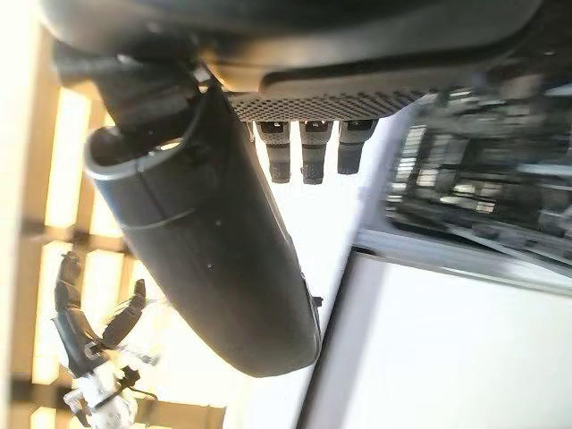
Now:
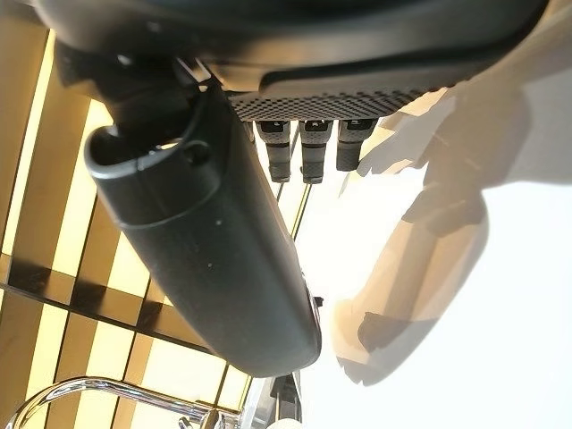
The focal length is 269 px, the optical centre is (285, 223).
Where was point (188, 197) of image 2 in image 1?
on the gripper
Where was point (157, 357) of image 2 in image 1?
hidden
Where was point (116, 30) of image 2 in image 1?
on the gripper
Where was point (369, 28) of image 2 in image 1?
on the gripper
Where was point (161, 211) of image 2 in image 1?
on the gripper
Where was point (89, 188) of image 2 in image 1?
hidden
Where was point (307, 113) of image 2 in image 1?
on the gripper
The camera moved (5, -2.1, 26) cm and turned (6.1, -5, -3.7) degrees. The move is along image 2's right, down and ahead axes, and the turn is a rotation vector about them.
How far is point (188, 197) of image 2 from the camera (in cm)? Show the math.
Same point in image 1: it moves with the camera, so can't triangulate
Depth by eye ≈ 5.0 cm
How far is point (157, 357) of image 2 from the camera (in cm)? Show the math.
Same point in image 1: hidden, so can't triangulate
Depth by eye ≈ 73.9 cm
